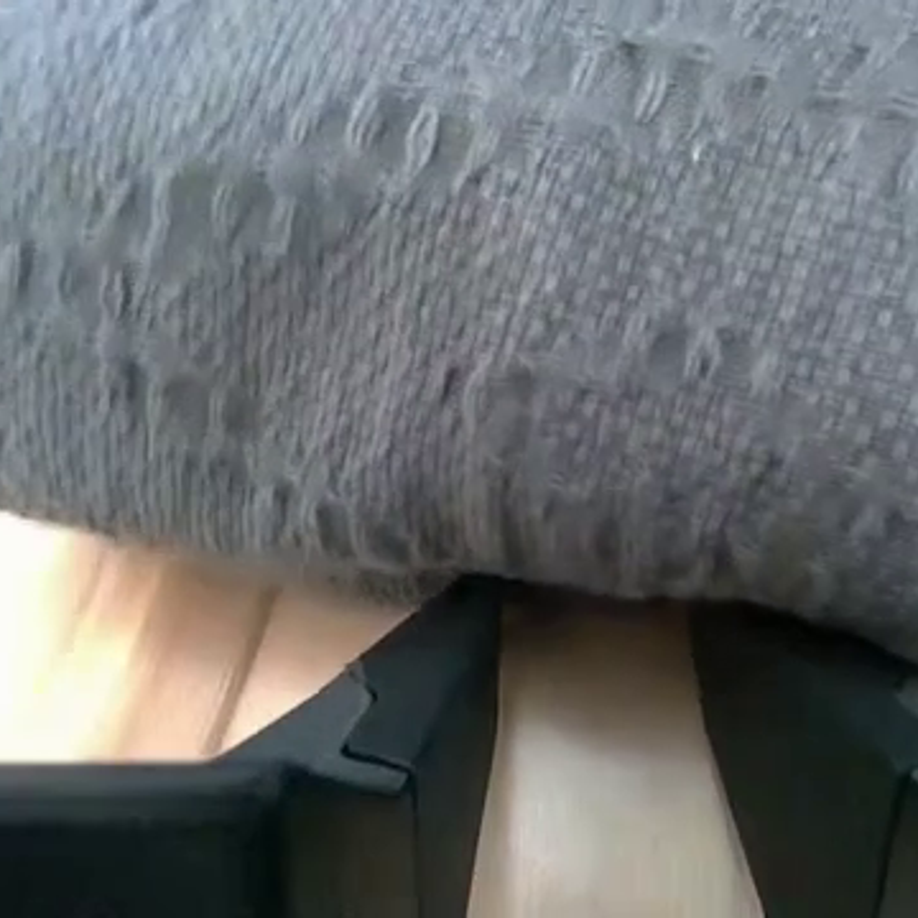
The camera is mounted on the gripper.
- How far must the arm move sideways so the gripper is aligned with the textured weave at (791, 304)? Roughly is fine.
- 12 millimeters right
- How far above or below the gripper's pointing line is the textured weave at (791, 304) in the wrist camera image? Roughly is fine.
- 44 millimeters up
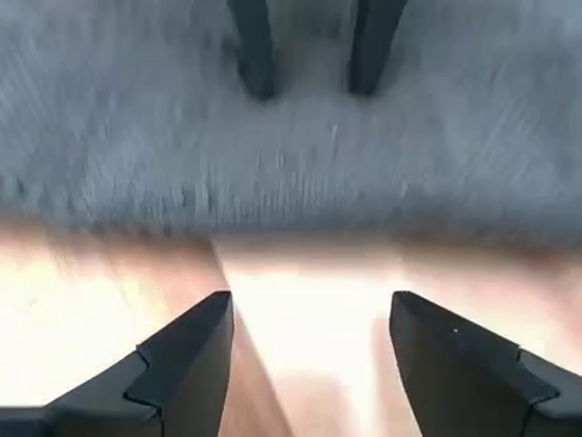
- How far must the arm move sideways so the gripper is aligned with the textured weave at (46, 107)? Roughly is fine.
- 84 millimeters left
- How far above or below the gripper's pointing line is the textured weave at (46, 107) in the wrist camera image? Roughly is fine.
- 44 millimeters up
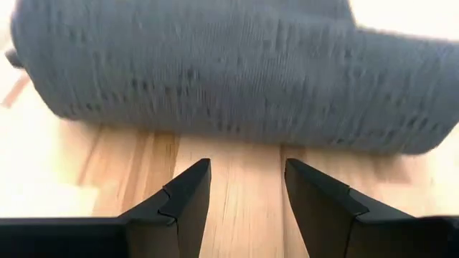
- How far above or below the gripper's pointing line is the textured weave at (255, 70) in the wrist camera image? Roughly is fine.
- 43 millimeters up
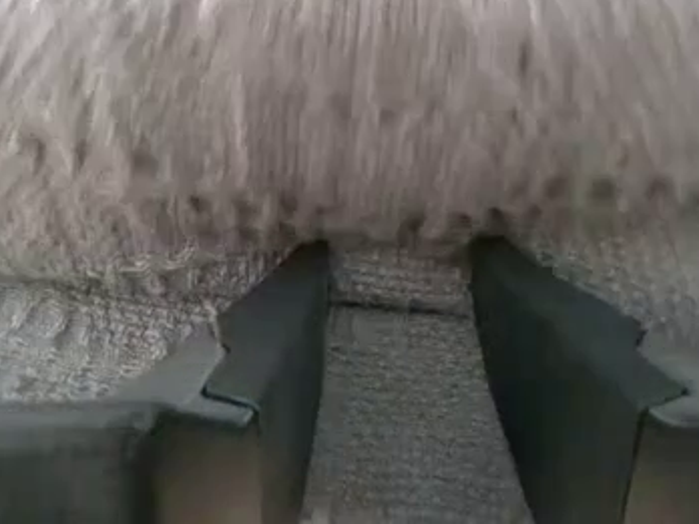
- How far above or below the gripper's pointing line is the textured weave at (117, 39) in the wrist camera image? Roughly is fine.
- 42 millimeters up
